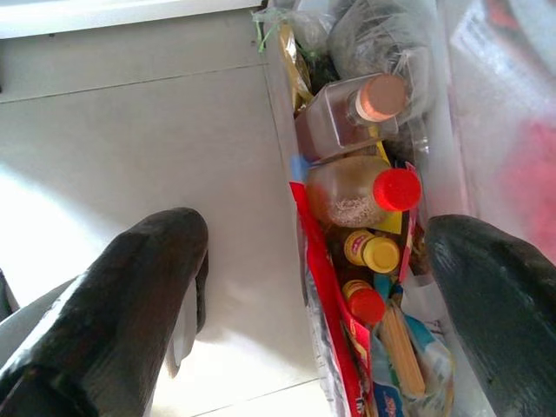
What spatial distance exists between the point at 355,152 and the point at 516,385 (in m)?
0.293

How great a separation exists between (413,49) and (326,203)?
0.167 m

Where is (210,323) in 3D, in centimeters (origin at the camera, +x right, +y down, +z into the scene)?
(-13.0, 23.1, 67.7)

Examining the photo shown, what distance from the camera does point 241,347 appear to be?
687 mm

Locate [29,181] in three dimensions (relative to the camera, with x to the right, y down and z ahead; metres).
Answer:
(-0.433, -0.040, 0.610)

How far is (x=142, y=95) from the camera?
633 millimetres

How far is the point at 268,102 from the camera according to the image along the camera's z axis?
0.670 m

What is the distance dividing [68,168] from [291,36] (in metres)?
0.457

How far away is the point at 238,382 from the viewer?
68.9 cm

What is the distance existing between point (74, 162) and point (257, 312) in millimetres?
436

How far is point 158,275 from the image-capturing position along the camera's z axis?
0.229 feet

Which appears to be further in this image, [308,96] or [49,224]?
[49,224]

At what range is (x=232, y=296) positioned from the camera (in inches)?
26.74

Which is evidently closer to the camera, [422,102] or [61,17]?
[422,102]

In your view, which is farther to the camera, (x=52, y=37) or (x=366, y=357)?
(x=52, y=37)

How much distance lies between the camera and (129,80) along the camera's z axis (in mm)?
628

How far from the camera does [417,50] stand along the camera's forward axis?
322mm

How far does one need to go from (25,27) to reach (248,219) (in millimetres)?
500

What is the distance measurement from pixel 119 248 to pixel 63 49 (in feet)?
2.285

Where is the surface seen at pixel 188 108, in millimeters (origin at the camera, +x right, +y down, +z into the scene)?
(-166, -177, 646)

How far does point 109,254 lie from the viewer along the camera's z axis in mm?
67
